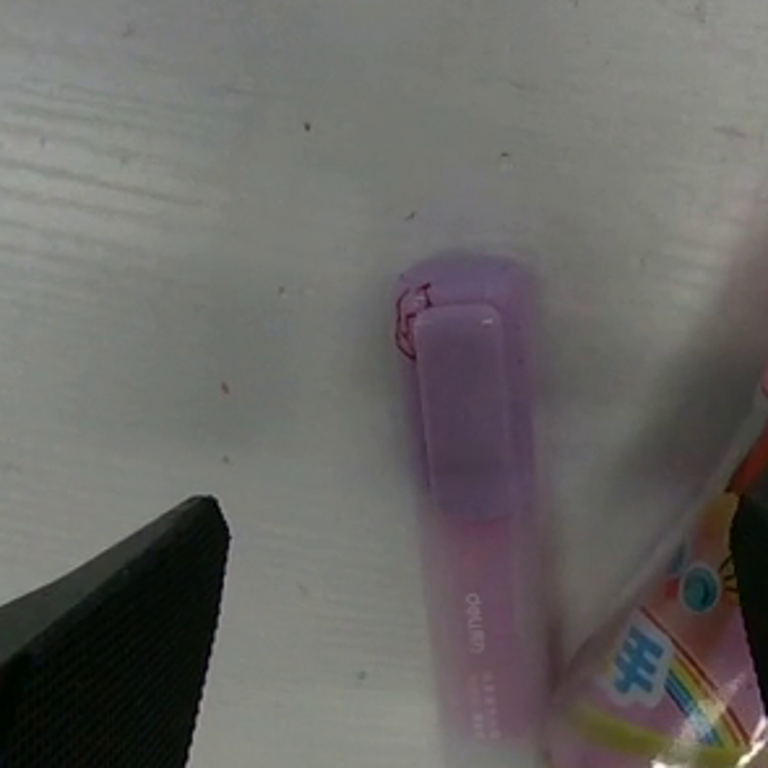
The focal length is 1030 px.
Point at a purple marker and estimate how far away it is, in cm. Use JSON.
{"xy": [475, 527], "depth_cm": 19.0}
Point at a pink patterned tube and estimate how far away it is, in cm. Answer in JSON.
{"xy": [662, 732], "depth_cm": 17.5}
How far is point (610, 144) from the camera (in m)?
0.175
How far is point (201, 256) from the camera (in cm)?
18.1
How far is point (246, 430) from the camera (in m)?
0.195
